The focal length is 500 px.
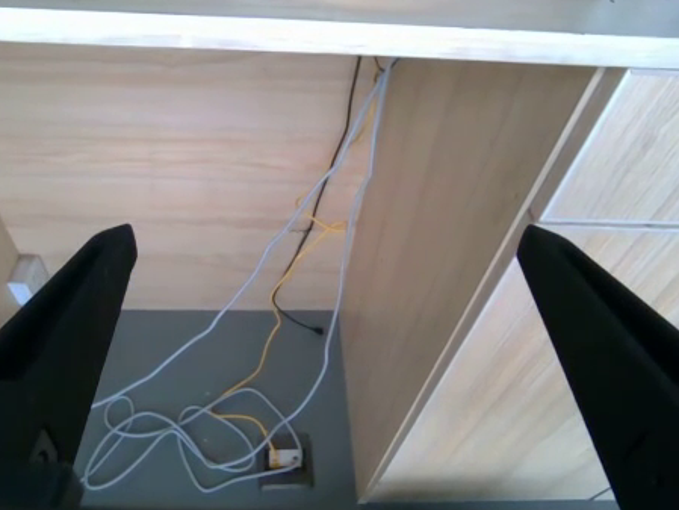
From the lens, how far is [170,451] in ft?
3.643

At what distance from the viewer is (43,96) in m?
0.859

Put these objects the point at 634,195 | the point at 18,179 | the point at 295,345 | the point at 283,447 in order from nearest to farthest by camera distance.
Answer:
the point at 634,195 < the point at 18,179 < the point at 283,447 < the point at 295,345

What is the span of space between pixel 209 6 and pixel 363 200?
844mm

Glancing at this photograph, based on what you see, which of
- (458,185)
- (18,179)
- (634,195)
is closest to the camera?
(634,195)

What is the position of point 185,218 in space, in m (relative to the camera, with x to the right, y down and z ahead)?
(-0.344, -0.081, 1.100)

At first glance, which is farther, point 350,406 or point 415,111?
point 350,406

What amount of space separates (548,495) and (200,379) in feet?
2.597

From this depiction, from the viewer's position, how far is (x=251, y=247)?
1.181 metres

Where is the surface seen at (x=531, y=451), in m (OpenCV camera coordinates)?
(0.298, 0.307, 0.807)

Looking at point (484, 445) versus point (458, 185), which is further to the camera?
point (484, 445)

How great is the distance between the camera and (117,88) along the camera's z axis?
0.864m

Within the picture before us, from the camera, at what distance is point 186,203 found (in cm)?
106.7

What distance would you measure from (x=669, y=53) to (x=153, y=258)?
1.113 meters

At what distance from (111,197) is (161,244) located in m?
0.165

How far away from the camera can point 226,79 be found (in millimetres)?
871

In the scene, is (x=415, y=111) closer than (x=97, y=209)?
Yes

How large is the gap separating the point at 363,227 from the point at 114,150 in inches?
20.75

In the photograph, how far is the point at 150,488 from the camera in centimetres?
106.0

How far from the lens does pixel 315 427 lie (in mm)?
1180

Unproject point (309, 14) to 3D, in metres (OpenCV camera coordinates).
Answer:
(-0.014, -0.112, 0.234)

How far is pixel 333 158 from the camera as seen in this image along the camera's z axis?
1.007 meters

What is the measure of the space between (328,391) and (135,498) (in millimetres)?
497
